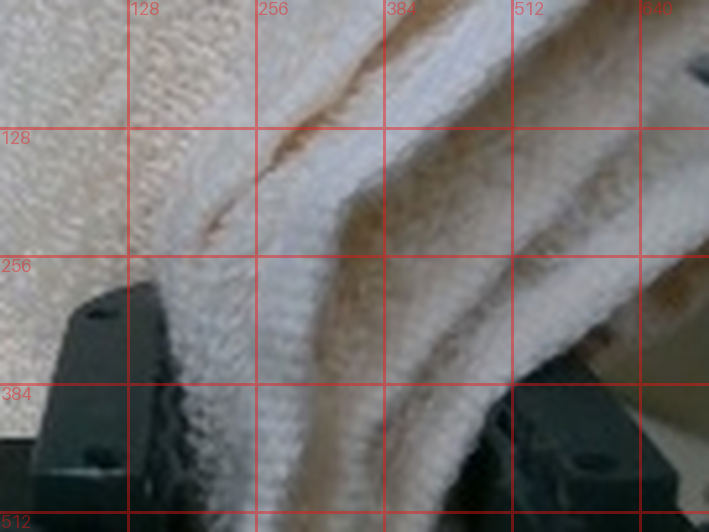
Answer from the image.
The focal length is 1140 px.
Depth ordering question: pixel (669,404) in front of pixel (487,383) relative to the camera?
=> no
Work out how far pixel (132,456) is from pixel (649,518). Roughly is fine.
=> about 0.03m
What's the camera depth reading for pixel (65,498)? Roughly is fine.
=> about 0.07m
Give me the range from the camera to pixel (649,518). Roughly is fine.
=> about 0.08m
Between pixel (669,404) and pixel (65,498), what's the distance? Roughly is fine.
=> about 0.18m
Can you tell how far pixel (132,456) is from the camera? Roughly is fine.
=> about 0.07m
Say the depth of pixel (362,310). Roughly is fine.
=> about 0.08m
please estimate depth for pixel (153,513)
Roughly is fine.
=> about 0.07m
